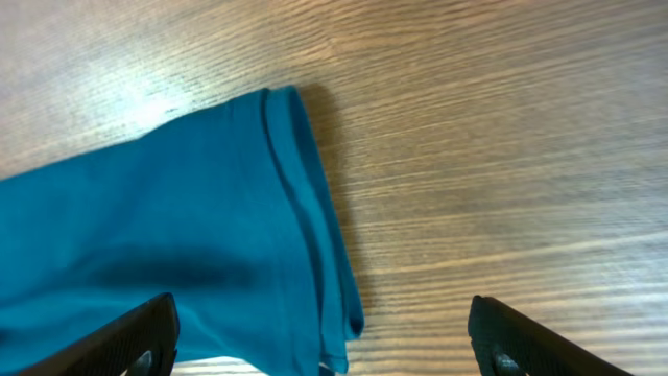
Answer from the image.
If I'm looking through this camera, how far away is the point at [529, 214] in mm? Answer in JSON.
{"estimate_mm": 174}
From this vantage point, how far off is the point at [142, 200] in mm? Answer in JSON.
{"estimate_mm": 222}
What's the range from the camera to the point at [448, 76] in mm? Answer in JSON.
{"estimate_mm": 170}
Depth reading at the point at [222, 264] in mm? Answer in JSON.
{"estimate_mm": 216}
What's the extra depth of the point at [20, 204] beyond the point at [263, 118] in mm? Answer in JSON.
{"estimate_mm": 75}
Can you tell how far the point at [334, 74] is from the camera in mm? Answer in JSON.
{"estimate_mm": 183}
